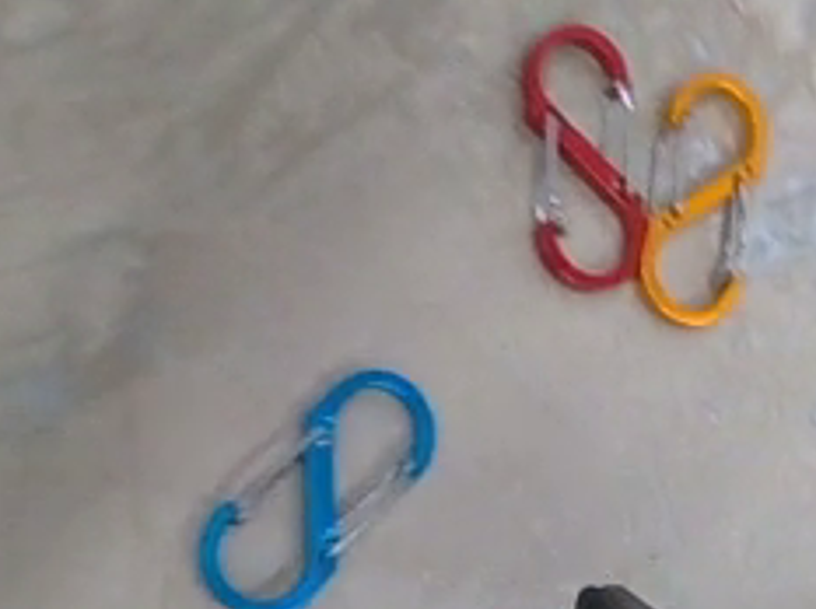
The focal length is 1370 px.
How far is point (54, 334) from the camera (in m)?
0.230
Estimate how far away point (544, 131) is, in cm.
25.8
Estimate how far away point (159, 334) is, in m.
0.236
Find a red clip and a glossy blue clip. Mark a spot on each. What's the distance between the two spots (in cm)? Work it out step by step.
Red clip: at (541, 110), depth ~ 25.7 cm
Glossy blue clip: at (330, 530), depth ~ 24.0 cm
Offset in the image plane ~ 8.7 cm
Depth offset = 25.7 - 24.0 = 1.7 cm
Straight-line distance = sqrt(offset in the image plane**2 + depth offset**2) = sqrt(8.7**2 + 1.7**2) = 8.9 cm
